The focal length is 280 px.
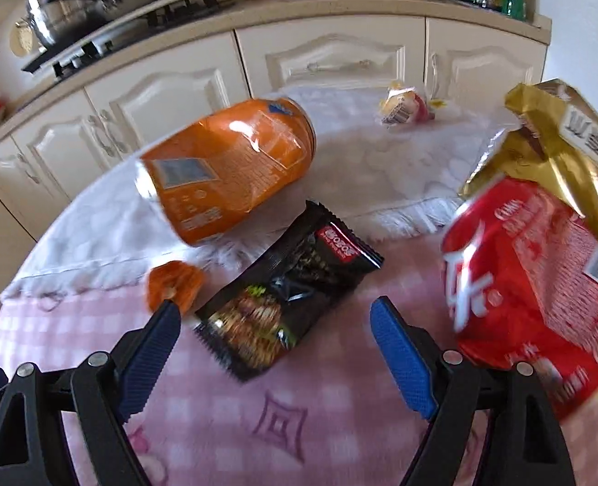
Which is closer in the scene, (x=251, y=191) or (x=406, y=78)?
(x=251, y=191)

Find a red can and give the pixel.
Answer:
[535,292]

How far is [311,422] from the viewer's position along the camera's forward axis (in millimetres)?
100

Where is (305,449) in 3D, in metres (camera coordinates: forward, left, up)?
(0.093, -0.005, -0.084)

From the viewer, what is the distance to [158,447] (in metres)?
0.093

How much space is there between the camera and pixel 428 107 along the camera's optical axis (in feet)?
0.666

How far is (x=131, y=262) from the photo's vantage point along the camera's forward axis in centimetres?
15.9

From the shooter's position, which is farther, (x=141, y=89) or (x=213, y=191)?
(x=141, y=89)

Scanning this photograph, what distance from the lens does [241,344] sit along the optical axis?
0.377ft

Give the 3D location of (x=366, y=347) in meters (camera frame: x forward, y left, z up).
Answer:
(0.117, -0.030, -0.046)

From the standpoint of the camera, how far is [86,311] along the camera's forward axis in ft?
0.461

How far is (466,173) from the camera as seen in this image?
6.77 inches

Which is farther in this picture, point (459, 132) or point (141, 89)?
point (141, 89)

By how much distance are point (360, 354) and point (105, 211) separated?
22.0 centimetres

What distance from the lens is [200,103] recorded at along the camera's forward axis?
55.6 cm

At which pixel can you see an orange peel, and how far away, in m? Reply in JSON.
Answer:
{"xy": [175, 287], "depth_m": 0.140}

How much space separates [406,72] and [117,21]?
0.724 m

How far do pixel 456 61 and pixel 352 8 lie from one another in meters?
0.273

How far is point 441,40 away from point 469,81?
0.448ft

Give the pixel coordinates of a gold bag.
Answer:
(567, 150)

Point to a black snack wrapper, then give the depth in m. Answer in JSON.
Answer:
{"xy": [288, 296], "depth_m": 0.122}
